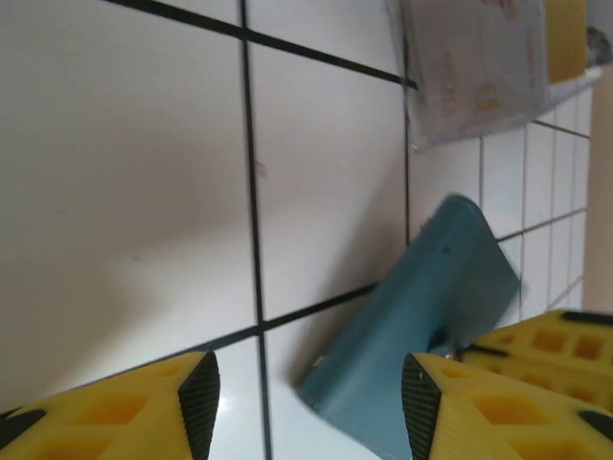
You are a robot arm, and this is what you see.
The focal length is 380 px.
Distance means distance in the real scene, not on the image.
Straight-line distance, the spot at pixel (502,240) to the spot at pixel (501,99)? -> I get 0.156 m.
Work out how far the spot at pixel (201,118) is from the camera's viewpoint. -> The depth is 0.114 m.
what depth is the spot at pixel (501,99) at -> It's about 0.182 m away.
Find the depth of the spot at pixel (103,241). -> Roughly 0.097 m.
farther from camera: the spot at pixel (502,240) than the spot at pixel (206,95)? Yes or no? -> Yes.
